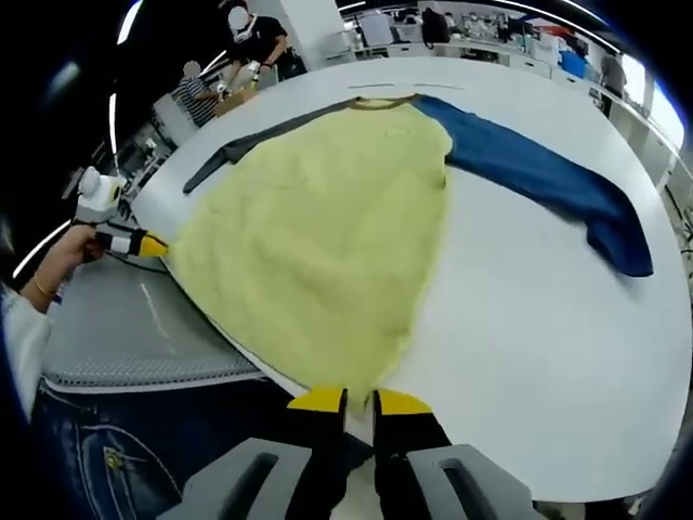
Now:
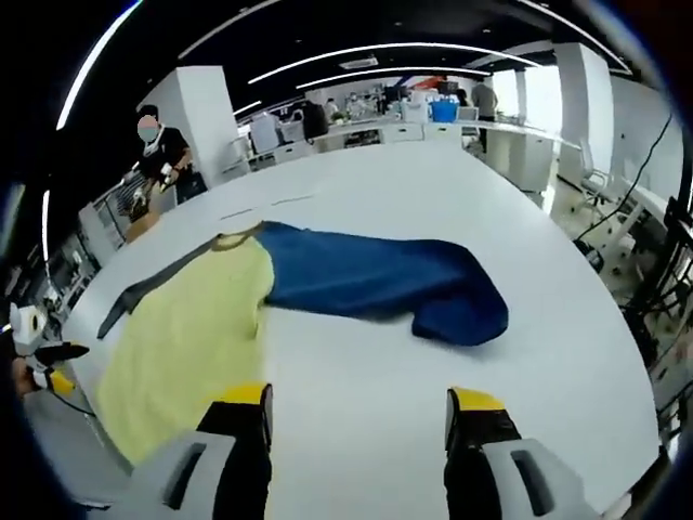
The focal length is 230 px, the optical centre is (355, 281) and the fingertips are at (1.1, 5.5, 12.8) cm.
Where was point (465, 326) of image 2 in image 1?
[624, 257]
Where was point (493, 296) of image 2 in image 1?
[642, 242]
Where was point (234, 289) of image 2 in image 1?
[394, 144]
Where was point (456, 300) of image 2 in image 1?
[617, 232]
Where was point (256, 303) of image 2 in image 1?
[442, 156]
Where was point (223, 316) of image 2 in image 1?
[385, 166]
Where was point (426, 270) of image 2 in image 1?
[596, 195]
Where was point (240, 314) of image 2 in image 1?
[417, 164]
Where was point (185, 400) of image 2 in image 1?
[330, 241]
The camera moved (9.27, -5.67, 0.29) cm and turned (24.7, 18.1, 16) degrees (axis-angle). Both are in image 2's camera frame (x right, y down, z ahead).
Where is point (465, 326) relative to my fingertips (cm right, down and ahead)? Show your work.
Match in image 1: (624, 257)
Lens distortion: too large to triangulate
Estimated depth: about 16.2 cm
Right of the camera: about 8.5 cm
Down from the camera: about 3.5 cm
From the fingertips = (right, down, depth) - fingertips = (8.5, 3.5, 16.2) - (1.1, 5.5, 12.8) = (7.4, -2.0, 3.4) cm
Between the fingers? no
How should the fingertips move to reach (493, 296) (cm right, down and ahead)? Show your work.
Match in image 1: (642, 242)
Lens distortion: too large to triangulate
Estimated depth: about 16.5 cm
Right of the camera: about 11.3 cm
Down from the camera: about 1.2 cm
From the fingertips = (right, down, depth) - fingertips = (11.3, 1.2, 16.5) - (1.1, 5.5, 12.8) = (10.2, -4.3, 3.7) cm
Between the fingers? no
